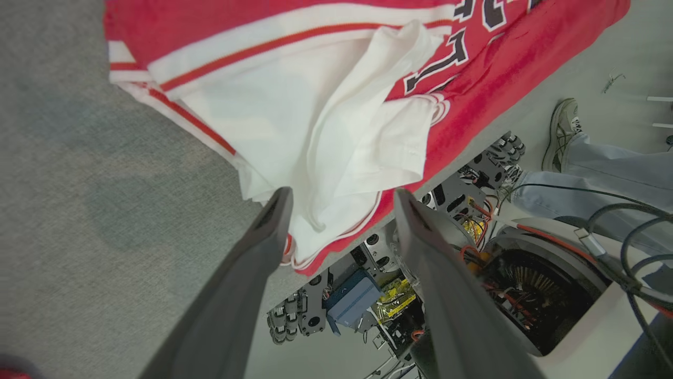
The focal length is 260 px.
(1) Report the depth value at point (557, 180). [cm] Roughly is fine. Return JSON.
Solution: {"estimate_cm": 78}
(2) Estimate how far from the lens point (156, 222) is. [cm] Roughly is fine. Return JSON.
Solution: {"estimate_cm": 15}
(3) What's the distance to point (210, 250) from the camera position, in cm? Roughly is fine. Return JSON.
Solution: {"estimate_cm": 17}
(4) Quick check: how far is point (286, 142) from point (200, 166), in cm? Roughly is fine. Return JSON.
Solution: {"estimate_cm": 5}
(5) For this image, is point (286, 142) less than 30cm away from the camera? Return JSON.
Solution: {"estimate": true}
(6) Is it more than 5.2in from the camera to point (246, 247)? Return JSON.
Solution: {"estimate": false}
